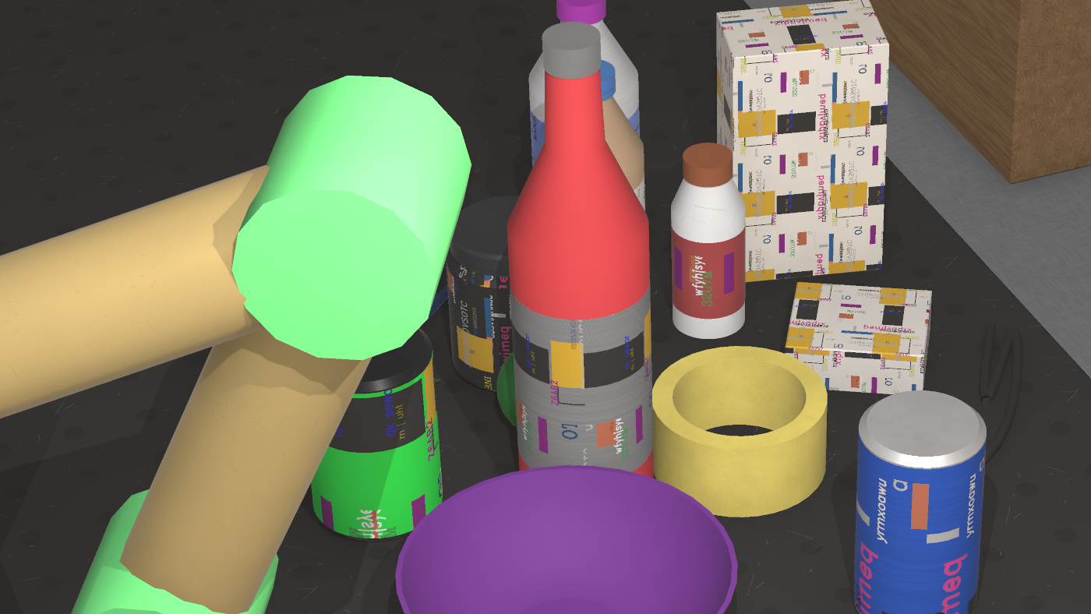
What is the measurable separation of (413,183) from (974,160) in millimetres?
2024

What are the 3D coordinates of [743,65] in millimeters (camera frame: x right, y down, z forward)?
(119, -145, 1778)

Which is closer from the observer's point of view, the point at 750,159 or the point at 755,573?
the point at 755,573

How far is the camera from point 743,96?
1791 mm

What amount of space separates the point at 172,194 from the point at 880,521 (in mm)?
638

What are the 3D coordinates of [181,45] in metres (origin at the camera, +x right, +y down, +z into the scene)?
(-0.264, -0.190, 2.150)

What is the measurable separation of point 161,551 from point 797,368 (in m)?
0.52

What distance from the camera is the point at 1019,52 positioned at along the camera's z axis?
300.9 cm

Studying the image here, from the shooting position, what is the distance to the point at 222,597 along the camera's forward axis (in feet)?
4.31

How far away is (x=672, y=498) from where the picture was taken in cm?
160.5

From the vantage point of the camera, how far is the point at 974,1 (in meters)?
3.08

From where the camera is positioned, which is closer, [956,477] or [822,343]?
[956,477]

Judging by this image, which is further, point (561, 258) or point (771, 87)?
point (771, 87)

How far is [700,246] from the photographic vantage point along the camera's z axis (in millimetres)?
1780

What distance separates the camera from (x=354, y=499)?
1645 mm

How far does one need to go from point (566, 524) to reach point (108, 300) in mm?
489

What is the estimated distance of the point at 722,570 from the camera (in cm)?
156.3
